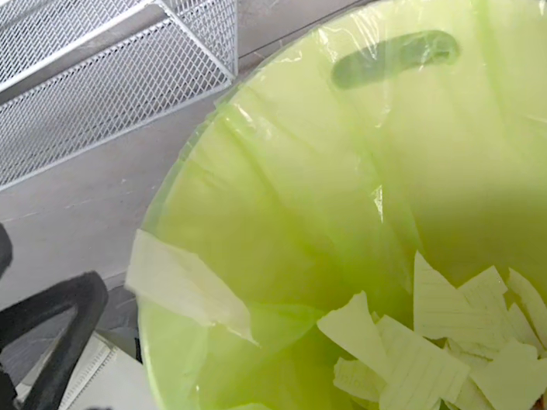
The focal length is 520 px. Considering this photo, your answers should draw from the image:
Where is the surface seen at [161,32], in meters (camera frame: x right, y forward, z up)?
(-0.094, 0.445, 0.139)

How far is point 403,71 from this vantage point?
12.26 inches

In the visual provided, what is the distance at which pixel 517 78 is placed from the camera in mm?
271

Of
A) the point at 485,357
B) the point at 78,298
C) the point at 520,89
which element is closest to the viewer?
the point at 78,298

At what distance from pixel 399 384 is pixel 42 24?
350mm

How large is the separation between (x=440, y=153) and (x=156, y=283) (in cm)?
19.4

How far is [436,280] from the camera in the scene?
412 mm

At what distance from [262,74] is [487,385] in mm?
263

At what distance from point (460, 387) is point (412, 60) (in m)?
0.221

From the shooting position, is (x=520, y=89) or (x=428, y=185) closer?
(x=520, y=89)

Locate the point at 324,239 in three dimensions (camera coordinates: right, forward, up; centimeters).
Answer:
(4.0, 39.3, -2.2)

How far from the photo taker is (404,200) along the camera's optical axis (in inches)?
14.62

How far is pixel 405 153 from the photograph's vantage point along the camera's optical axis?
1.138 feet

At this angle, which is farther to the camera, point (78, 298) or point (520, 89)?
point (520, 89)

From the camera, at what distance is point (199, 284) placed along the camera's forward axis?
30.5 cm

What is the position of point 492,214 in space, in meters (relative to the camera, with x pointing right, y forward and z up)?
(0.158, 0.364, -0.005)

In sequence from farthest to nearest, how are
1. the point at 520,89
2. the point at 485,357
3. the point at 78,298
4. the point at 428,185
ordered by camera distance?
the point at 485,357 > the point at 428,185 > the point at 520,89 > the point at 78,298

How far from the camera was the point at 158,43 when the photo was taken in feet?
1.428

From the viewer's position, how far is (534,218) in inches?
13.33

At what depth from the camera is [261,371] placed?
0.304m

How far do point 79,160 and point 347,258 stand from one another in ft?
1.201
